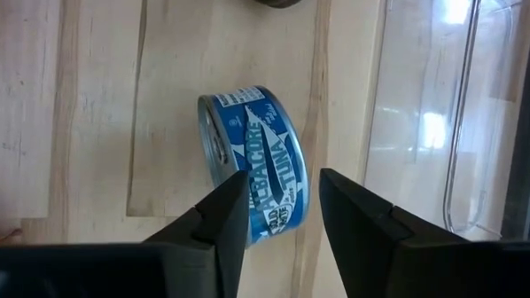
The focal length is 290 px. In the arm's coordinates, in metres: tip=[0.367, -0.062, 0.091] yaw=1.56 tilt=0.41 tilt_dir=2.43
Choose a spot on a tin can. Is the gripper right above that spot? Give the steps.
Tin can: pixel (251, 144)
Going straight down, the gripper lands at: (276, 177)
Gap right in the picture ≈ -0.010 m
Gap up in the picture ≈ 0.015 m
Picture right, in the arm's axes = (cos(yaw), sin(yaw)) = (cos(1.56), sin(1.56)) = (0.011, 1.000)
Picture up, in the arm's axes = (-sin(yaw), cos(yaw)) = (-1.000, 0.011)
Move = gap right · picture right + gap up · picture up = -0.010 · (0.011, 1.000) + 0.015 · (-1.000, 0.011) = (-0.015, -0.010) m
New position = tip + move = (0.367, -0.062) + (-0.015, -0.010) = (0.352, -0.072) m
Length of the move = √((-0.015)² + (-0.010)²) = 0.018 m
Lined up (within 0.02 m)? 0.018 < 0.02, so yes
